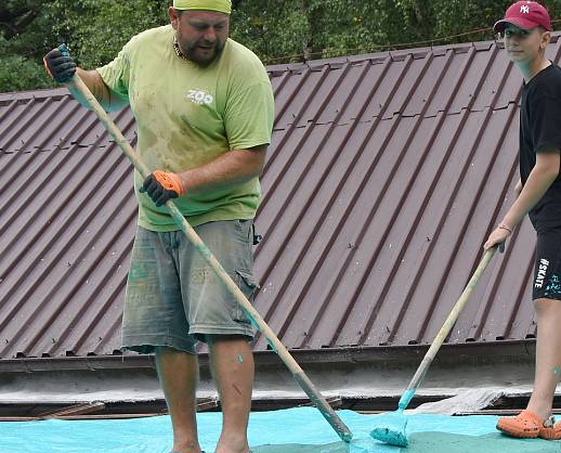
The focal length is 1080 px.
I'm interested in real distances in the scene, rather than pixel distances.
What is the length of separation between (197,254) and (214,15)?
868 mm

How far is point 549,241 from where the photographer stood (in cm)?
425

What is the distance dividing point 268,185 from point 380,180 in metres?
0.95

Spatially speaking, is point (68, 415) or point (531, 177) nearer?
point (531, 177)

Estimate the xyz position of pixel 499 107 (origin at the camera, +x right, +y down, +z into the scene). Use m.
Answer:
(1.65, -0.89, 8.14)

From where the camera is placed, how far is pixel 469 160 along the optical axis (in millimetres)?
7771

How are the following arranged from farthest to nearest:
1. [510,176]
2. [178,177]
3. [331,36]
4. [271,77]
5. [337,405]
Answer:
[331,36], [271,77], [510,176], [337,405], [178,177]

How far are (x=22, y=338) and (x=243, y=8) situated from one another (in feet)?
50.7

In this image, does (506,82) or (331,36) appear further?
(331,36)

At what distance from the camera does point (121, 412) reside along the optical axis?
6.79 m

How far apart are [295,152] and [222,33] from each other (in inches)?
184

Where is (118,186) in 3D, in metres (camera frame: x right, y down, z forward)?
(-1.33, -0.32, 8.98)

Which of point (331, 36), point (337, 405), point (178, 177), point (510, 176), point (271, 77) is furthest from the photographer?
point (331, 36)

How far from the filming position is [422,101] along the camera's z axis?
8.59 m

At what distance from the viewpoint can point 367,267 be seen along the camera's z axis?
290 inches

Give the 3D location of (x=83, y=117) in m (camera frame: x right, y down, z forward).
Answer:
(-1.80, -1.00, 10.03)

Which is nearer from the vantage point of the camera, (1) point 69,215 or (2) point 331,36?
(1) point 69,215

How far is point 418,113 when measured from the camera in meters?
8.48

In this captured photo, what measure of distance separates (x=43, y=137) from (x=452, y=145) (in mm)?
3920

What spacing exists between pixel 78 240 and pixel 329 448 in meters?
4.73

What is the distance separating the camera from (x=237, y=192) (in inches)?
162

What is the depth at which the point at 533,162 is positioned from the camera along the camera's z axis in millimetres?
4448

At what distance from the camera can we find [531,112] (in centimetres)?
427
